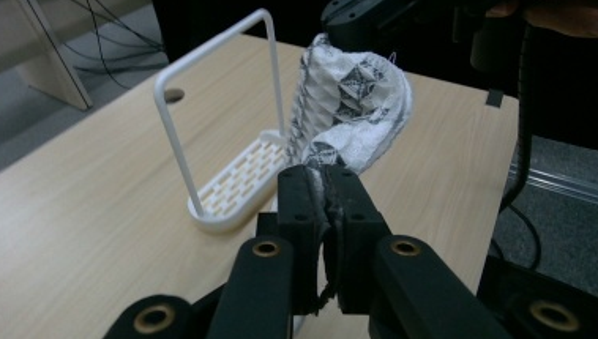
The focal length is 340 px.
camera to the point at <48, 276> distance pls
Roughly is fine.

Around 14 inches.

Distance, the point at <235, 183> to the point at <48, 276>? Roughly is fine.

Roughly 9 inches.

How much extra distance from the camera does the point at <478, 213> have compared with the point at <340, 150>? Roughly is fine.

The point at <478, 213> is 11 inches farther back.

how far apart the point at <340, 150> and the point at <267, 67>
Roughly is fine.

Best guess: 22 inches.

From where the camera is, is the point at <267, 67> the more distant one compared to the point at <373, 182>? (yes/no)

yes

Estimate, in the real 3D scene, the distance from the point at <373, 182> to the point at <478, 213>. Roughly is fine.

~5 inches

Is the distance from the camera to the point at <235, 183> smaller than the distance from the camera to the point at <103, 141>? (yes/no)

yes

